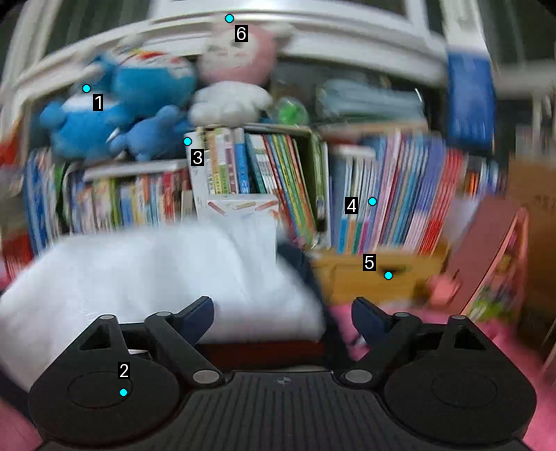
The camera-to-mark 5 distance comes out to 43.9 cm.
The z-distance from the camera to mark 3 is 41.2 cm.
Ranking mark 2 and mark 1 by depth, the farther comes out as mark 1.
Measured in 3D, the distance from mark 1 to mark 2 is 60.8 cm.
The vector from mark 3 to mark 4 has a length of 33.5 cm.
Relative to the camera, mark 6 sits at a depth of 39.6 cm.
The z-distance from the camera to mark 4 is 42.1 cm.
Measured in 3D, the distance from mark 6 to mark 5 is 61.6 cm.
